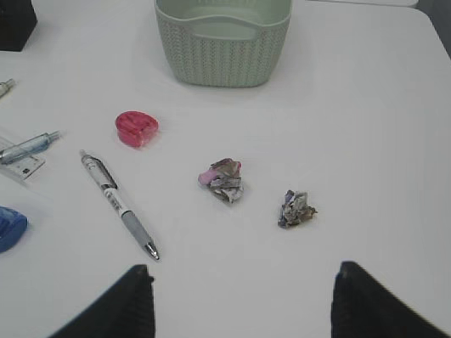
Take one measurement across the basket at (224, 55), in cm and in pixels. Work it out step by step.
Actual size ≈ 13.5 cm
Edge pixels: (162, 43), (284, 43)
Size in pixels = 284 - 162 = 122 px
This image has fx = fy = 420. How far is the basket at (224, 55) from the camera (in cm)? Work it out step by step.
Distance = focal length * actual size / size in pixels = 420 * 13.5 / 122 = 46.5 cm
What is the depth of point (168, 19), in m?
0.434
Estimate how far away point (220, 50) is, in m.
0.454
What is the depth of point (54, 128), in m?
0.448
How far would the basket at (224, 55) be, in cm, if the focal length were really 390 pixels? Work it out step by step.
Distance = focal length * actual size / size in pixels = 390 * 13.5 / 122 = 43.2 cm
